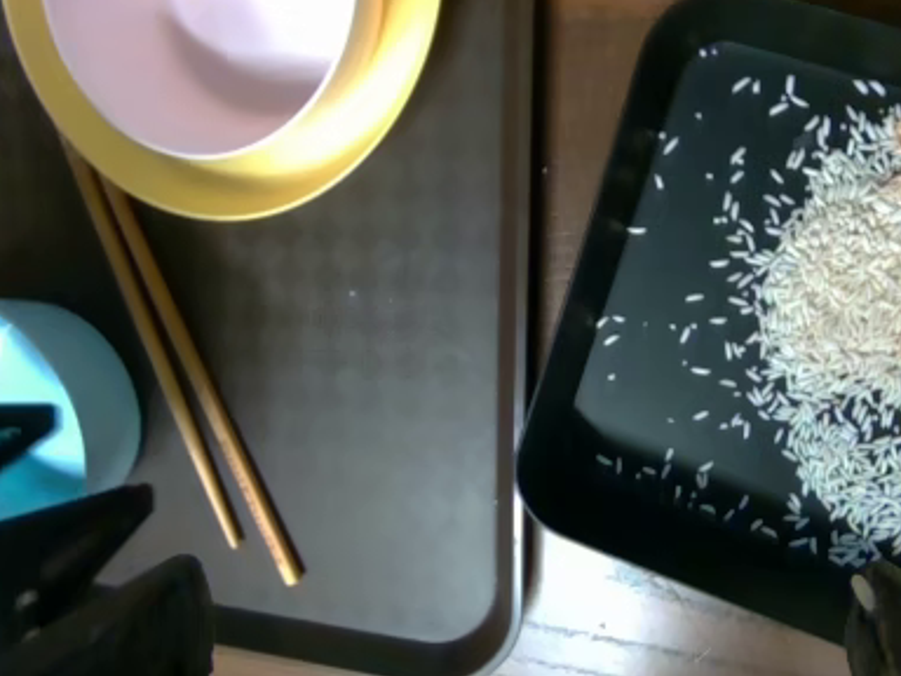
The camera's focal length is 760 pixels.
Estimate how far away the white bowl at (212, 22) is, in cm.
27.2
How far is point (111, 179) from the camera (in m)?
0.305
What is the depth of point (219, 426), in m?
0.338
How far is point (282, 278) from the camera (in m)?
0.318
